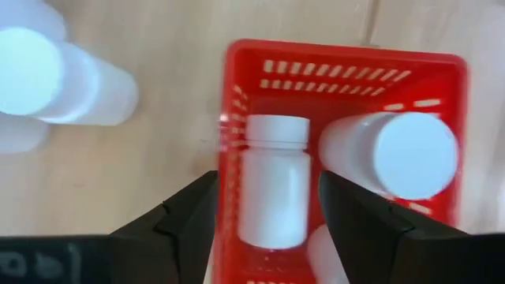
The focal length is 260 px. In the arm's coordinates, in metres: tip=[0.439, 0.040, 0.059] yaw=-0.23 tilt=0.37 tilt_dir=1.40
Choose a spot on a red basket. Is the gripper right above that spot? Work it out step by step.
Red basket: pixel (339, 57)
Spot straight below the gripper: (273, 177)
Error right in the picture ≈ 0.029 m
Error up in the picture ≈ 0.055 m
Picture right, in the arm's axes = (cos(yaw), sin(yaw)) = (cos(-0.23), sin(-0.23)) = (0.974, -0.228)
Picture up, in the arm's axes = (-sin(yaw), cos(yaw)) = (0.228, 0.974)
Move = error right × picture right + error up × picture up = 0.029 × (0.974, -0.228) + 0.055 × (0.228, 0.974) = (0.041, 0.047) m
New position = tip + move = (0.439, 0.040) + (0.041, 0.047) = (0.480, 0.087) m
Distance to move = √(0.041² + 0.047²) = 0.062 m
Lined up (within 0.02 m)? 0.062 ≥ 0.02, so no
